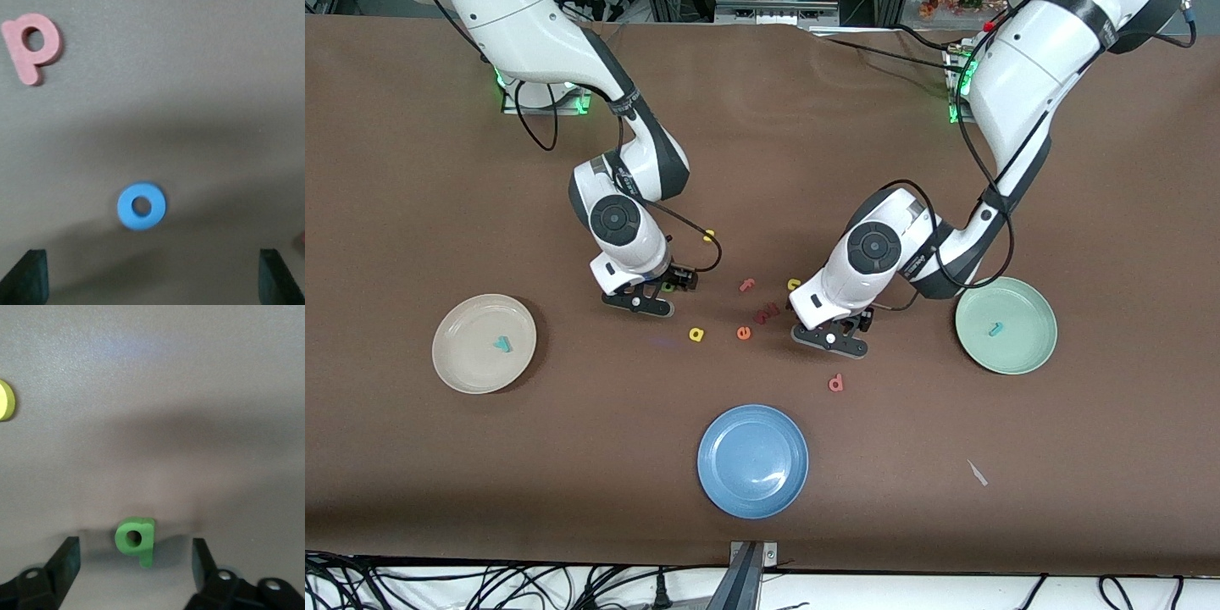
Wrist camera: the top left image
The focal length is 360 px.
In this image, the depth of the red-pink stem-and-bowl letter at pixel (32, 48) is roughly 18 centimetres.
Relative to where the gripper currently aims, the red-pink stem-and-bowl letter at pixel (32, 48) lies 6 centimetres to the left and 10 centimetres up.
